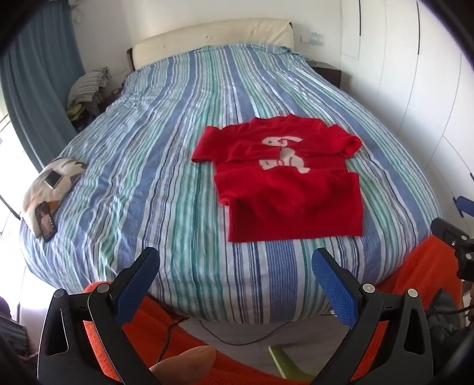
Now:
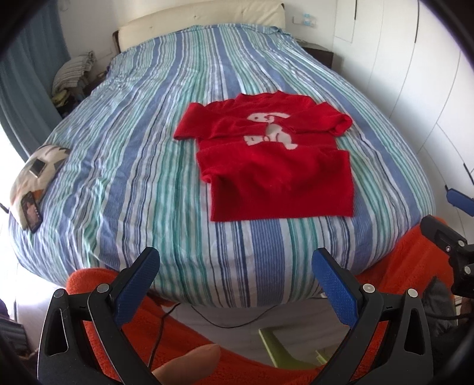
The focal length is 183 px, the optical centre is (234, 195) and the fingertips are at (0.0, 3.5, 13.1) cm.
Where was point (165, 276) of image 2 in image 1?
[182, 293]
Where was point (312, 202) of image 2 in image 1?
[325, 223]
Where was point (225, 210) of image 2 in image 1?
[243, 231]
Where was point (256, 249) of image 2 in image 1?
[271, 269]
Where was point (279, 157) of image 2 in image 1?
[293, 181]
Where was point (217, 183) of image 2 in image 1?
[234, 206]
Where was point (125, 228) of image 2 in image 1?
[143, 246]
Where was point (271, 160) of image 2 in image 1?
[285, 184]
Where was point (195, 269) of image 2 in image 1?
[212, 286]
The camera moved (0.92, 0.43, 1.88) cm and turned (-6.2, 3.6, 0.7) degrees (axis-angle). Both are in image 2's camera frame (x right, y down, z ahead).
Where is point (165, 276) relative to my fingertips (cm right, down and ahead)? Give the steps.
Same point in image 1: (182, 293)
Lens distortion: too large to triangulate
Depth ≈ 25.6 cm
Right of the camera ≈ -11.0 cm
Down from the camera ≈ 12.9 cm
Offset = (right, down, depth) − fingertips = (-11.0, 12.9, 25.6) − (0.0, 3.5, 13.1) = (-11.0, 9.4, 12.5) cm
Would the fingertips close on that exact spot? no
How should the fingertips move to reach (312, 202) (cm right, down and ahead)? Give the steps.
Same point in image 1: (325, 223)
Lens distortion: too large to triangulate
Depth ≈ 29.4 cm
Right of the camera ≈ 13.5 cm
Down from the camera ≈ 1.1 cm
Offset = (right, down, depth) − fingertips = (13.5, 1.1, 29.4) − (0.0, 3.5, 13.1) = (13.5, -2.4, 16.3) cm
Would the fingertips close on that exact spot? no
